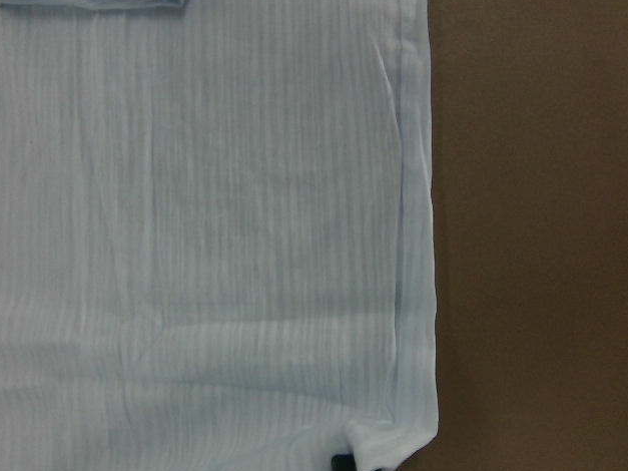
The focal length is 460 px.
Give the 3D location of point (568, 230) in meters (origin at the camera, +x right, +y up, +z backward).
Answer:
(0.108, 0.002, -0.197)

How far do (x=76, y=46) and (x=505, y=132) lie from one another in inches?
8.24

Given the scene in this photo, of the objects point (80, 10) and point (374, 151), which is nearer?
point (374, 151)

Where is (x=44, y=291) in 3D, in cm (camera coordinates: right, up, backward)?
(-13.2, -2.7, -22.8)

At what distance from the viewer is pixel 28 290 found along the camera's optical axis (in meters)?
0.23

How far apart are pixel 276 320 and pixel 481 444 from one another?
10.4 cm

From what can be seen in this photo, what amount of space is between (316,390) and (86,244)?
131 millimetres

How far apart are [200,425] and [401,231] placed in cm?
12.9

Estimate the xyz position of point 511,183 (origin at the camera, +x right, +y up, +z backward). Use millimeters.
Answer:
(86, 22, -201)

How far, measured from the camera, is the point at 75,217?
0.23 meters

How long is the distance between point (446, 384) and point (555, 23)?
16.4 cm

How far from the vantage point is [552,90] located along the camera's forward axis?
0.20m

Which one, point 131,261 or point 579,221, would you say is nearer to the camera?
point 579,221

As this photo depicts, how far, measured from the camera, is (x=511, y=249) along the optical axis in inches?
7.87

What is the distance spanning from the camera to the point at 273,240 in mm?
214

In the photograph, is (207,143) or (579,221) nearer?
(579,221)

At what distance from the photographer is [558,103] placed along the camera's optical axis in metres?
0.20

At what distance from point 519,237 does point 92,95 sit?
211 millimetres

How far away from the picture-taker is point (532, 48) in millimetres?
201

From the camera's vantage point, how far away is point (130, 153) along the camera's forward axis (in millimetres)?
224

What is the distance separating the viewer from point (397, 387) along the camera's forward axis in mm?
204
